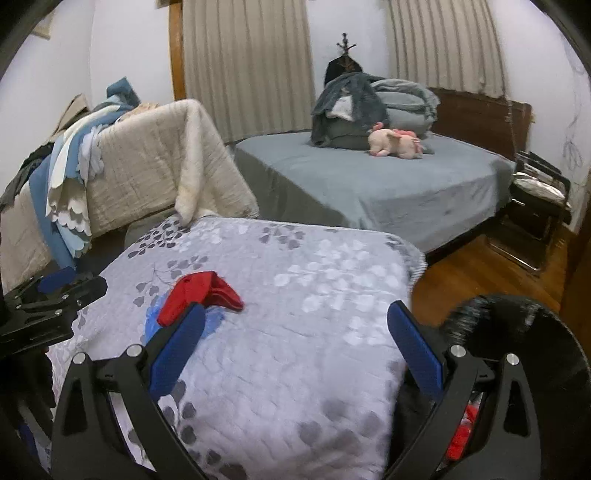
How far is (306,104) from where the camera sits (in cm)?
237.4

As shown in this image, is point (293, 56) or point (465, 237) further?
point (293, 56)

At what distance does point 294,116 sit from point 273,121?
10.71 inches

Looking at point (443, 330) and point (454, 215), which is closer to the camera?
point (443, 330)

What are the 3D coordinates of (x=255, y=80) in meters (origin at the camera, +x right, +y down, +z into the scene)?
(-0.455, -1.773, 1.999)

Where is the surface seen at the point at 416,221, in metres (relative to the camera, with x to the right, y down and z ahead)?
(0.441, -0.077, 0.755)

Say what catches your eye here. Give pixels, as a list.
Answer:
- black bin bag (517,332)

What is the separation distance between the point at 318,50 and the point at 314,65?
247 millimetres

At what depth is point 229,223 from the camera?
0.468 m

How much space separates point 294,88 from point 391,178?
2.173m

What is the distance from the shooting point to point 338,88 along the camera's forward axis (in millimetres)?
1158

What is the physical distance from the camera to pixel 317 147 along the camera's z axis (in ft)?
4.538

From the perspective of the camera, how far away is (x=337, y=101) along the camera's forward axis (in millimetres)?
1177

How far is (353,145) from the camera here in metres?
1.308

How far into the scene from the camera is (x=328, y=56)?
6.971ft

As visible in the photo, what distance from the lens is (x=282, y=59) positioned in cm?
195.9

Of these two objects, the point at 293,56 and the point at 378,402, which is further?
the point at 293,56

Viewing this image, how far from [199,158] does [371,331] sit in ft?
1.601
